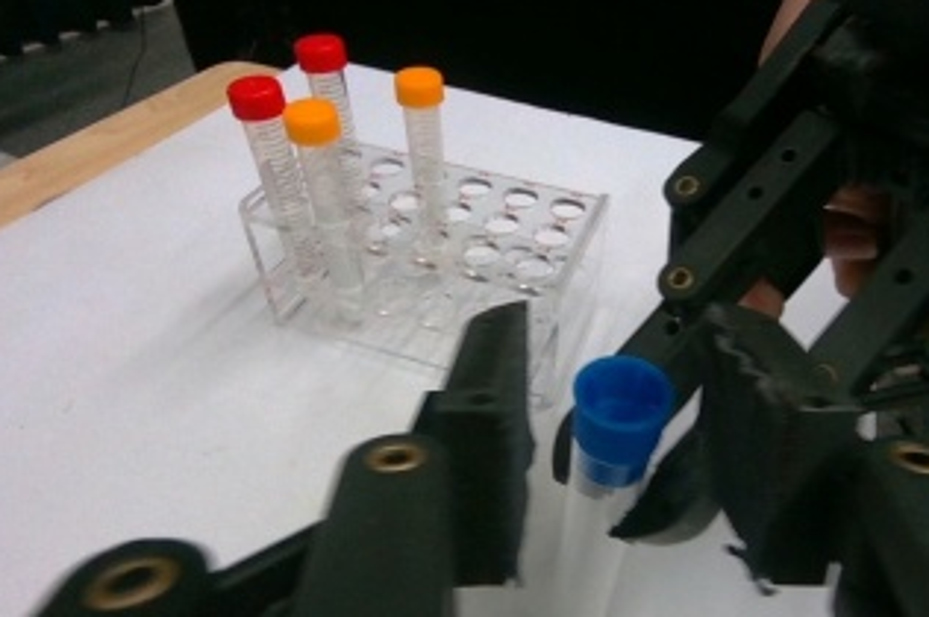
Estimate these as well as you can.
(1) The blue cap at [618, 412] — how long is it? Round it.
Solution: around 2 centimetres
